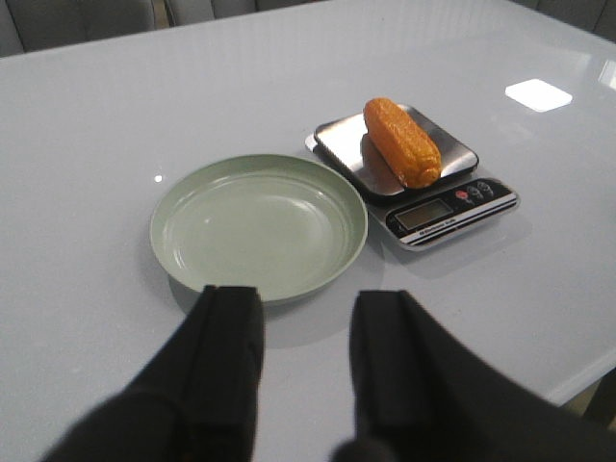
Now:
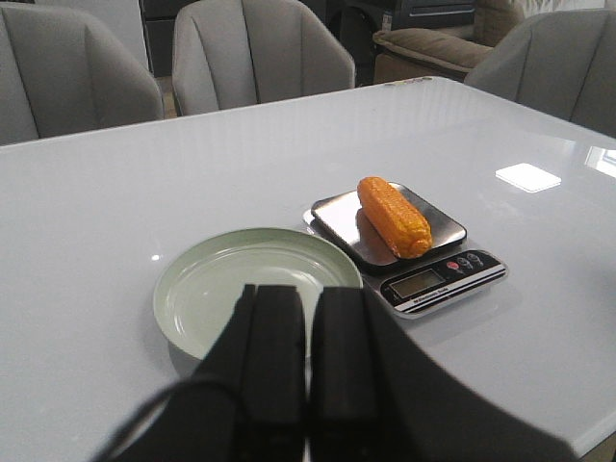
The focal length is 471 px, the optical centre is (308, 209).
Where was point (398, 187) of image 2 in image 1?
[407, 109]
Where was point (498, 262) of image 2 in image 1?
[509, 191]
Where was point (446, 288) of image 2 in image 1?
[453, 219]
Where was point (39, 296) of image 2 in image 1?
[34, 226]
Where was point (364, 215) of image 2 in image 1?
[370, 140]
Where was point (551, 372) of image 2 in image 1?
[557, 304]
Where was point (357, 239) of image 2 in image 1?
[362, 167]
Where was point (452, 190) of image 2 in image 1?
[464, 111]
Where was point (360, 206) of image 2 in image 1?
[366, 131]
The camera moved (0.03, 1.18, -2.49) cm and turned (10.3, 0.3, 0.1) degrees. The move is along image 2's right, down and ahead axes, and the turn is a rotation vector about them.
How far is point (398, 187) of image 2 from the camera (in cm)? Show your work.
Match in image 1: (407, 109)
Lens distortion: small
Without the rotation = (407, 109) rotated by (-10.3, -0.3, -0.1) degrees = (402, 195)
Parallax in y = 195 - 187 = 8 px, too small to triangulate
Depth by eye ≈ 60.6 cm
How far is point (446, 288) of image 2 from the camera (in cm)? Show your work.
Match in image 1: (453, 219)
Lens distortion: small
Without the rotation = (453, 219) rotated by (-10.3, -0.3, -0.1) degrees = (453, 305)
Parallax in y = 305 - 288 = 17 px
Pixels from centre = 305 - 209 = 96 px
Depth = (focal length · move down - pixels from centre · move ahead) / parallax = (471 · 1.18 - 96 · (-2.49)) / 17 = (555.78 - (-239.04)) / 17 = 794.82 / 17 = 46.8 cm
